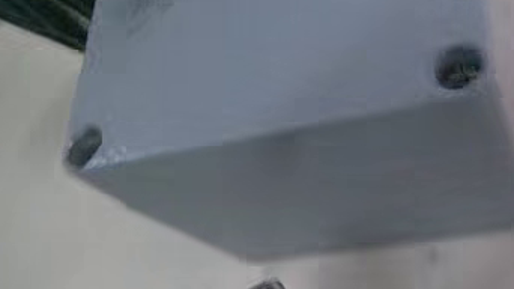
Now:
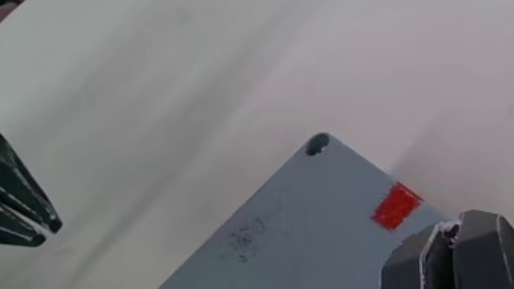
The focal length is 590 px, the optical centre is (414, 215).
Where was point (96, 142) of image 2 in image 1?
out of view
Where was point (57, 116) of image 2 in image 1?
out of view
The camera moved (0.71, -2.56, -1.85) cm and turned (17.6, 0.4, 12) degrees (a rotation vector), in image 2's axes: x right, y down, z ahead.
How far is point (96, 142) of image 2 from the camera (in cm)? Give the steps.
In image 1: out of view, so can't triangulate
Depth ~ 29.4 cm
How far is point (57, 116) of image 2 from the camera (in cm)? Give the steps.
In image 1: out of view, so can't triangulate
Depth ~ 32.4 cm
